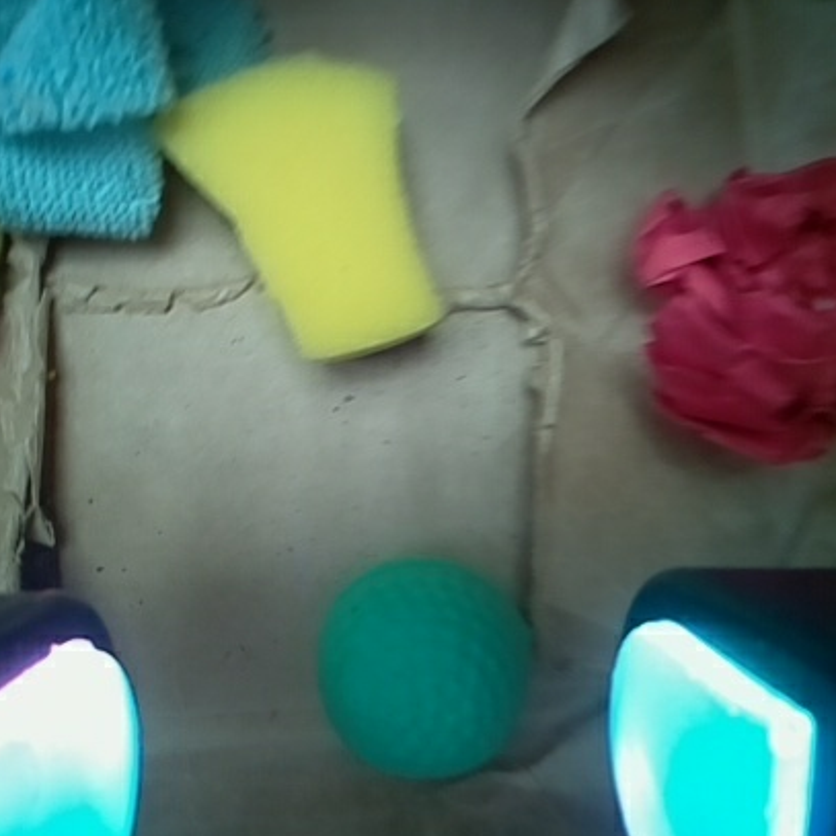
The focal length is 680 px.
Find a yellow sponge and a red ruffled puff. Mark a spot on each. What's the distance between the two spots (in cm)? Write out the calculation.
Yellow sponge: at (313, 204), depth ≈ 11.9 cm
Red ruffled puff: at (806, 307), depth ≈ 10.3 cm
Difference across the image ≈ 8.1 cm
Depth difference = 11.9 - 10.3 = 1.6 cm
Total distance = sqrt(difference across the image^2 + depth difference^2) = sqrt(8.1^2 + 1.6^2) = 8.3 cm
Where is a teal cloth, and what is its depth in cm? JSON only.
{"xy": [38, 62], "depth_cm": 10.2}
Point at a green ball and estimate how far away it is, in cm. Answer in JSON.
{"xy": [426, 668], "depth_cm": 11.5}
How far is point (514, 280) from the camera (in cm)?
14.6
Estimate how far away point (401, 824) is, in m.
0.14
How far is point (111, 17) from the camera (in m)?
0.10
